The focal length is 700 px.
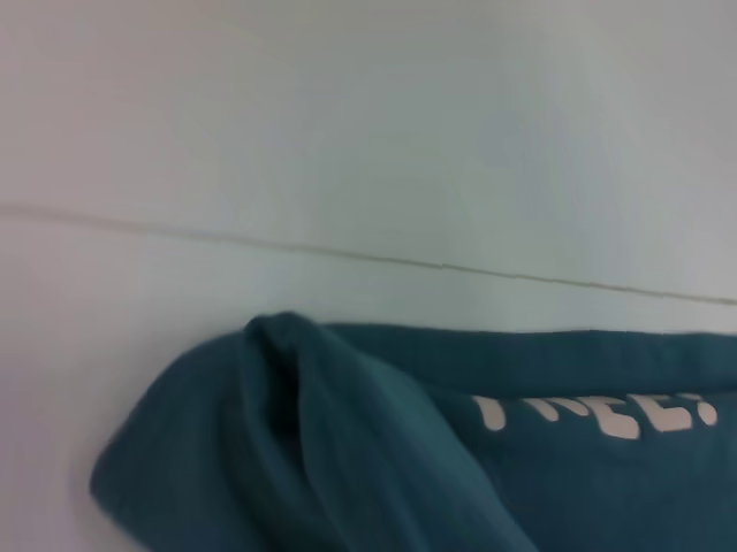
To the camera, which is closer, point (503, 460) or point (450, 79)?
point (503, 460)

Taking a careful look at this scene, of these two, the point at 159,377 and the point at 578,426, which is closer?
the point at 159,377

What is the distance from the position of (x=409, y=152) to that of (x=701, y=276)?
242 millimetres

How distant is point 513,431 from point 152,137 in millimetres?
251

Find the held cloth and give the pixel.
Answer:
[347,461]

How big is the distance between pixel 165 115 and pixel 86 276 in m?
0.120

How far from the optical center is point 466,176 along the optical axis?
0.483 m

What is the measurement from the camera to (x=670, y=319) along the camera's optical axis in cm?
48.2

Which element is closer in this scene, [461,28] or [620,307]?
[620,307]

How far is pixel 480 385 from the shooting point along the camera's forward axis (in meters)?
0.382

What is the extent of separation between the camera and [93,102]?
0.387m

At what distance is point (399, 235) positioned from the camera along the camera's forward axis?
425 millimetres

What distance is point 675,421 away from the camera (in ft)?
1.352

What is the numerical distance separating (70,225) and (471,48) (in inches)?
14.70

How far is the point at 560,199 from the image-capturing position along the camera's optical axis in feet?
1.679

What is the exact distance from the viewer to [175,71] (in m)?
0.426

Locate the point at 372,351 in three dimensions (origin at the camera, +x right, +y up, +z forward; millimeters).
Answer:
(6, -37, 363)

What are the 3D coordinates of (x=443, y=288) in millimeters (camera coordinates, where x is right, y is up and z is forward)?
(49, -4, 414)
